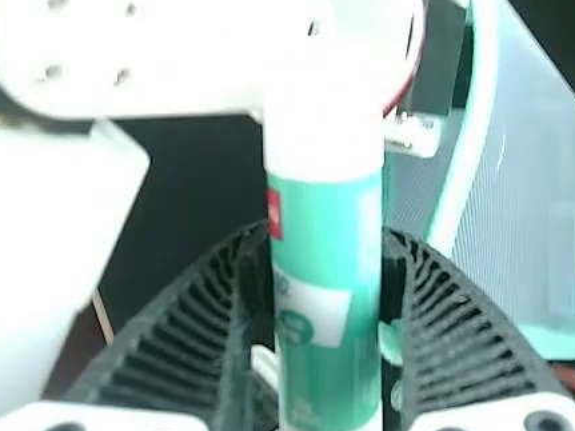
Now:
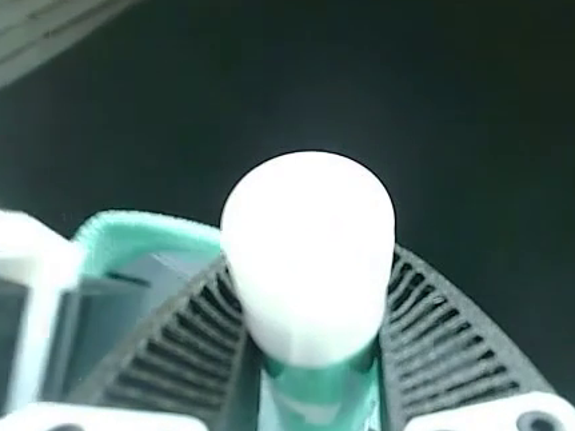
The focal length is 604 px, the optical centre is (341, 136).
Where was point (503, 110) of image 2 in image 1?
out of view
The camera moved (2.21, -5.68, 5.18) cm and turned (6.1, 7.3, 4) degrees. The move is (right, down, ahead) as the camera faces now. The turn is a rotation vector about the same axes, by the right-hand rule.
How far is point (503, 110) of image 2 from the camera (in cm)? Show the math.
Match in image 1: out of view, so can't triangulate
Estimated depth ≈ 45.8 cm
